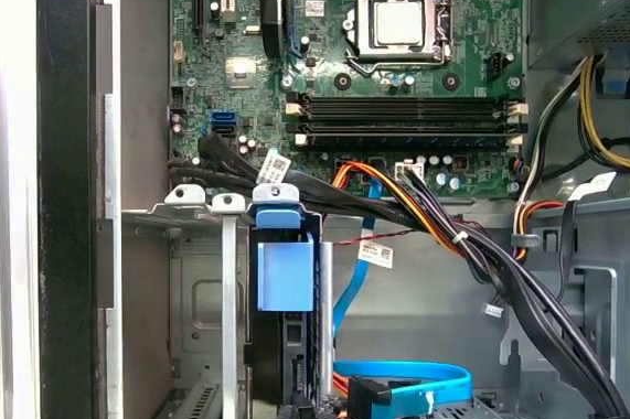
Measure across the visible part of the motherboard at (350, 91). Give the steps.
True span ≈ 24.2 cm
Endpoints: (171, 91), (523, 91)
Span in the image = 523 - 171 = 352 px
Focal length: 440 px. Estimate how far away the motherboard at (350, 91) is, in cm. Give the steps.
Distance = focal length × true span / span in the image = 440 × 24.2 / 352 = 30.2 cm
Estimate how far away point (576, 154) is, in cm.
30.9
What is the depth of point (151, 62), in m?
0.263
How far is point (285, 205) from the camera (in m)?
0.164
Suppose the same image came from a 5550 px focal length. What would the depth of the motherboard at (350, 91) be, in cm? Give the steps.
Distance = focal length × true span / span in the image = 5550 × 24.2 / 352 = 381.6 cm
